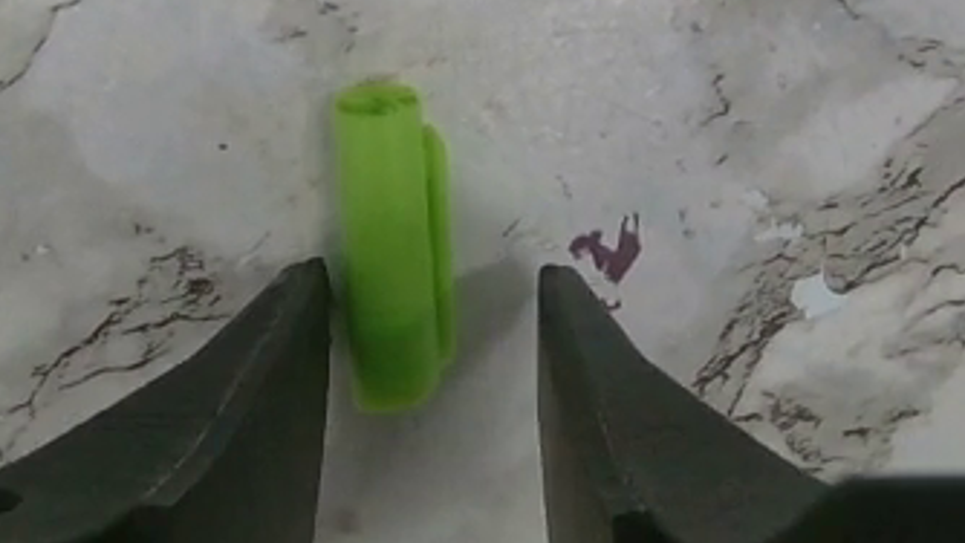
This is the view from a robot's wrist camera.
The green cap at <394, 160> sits 14.2 centimeters from the camera.
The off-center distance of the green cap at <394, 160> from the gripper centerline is 0.4 centimeters to the left.
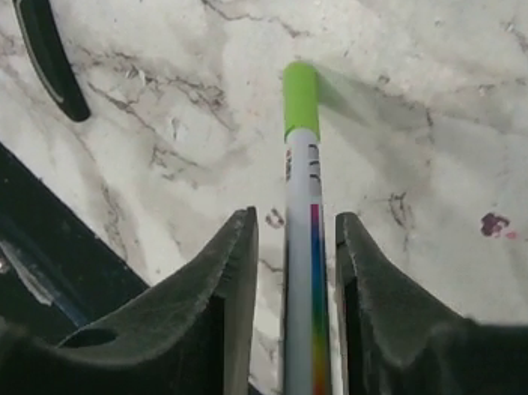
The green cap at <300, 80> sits 20.6 centimeters from the camera.
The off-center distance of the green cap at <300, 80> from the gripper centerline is 0.2 centimeters to the left.
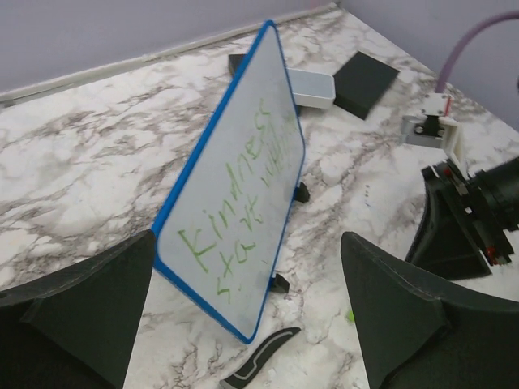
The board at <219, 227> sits 26.3 centimeters from the camera.
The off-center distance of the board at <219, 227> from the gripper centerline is 2.9 centimeters to the left.
